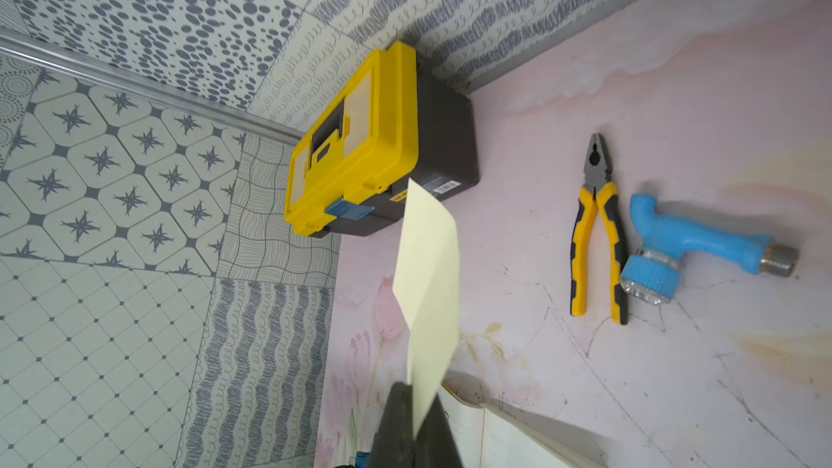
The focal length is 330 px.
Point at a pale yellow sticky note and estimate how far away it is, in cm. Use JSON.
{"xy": [428, 257], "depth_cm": 11.7}
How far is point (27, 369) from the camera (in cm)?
53.3
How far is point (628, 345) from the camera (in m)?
0.299
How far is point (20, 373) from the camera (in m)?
0.528
